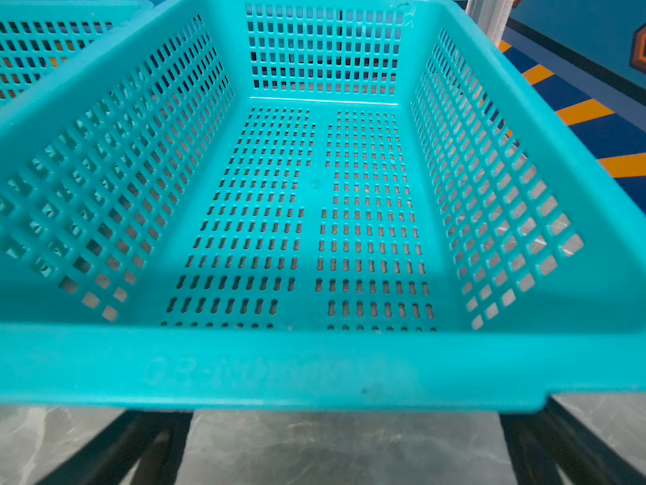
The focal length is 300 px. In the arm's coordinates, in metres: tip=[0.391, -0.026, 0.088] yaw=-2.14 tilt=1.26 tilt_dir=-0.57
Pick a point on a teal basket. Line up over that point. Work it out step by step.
Teal basket: pixel (286, 208)
Where the gripper would land: (351, 383)
Offset right in the picture ≈ -0.054 m
Offset up in the picture ≈ 0.146 m
Picture right, in the arm's axes = (cos(yaw), sin(yaw)) = (cos(-2.14), sin(-2.14)) = (-0.539, -0.842)
Picture up, in the arm's axes = (-sin(yaw), cos(yaw)) = (0.842, -0.539)
Move = offset right × picture right + offset up × picture up = -0.054 × (-0.539, -0.842) + 0.146 × (0.842, -0.539) = (0.152, -0.033) m
New position = tip + move = (0.391, -0.026) + (0.152, -0.033) = (0.543, -0.059) m
Distance to move = √(0.152² + (-0.033)²) = 0.156 m
Already lined up (within 0.02 m)? 0.156 ≥ 0.02, so no
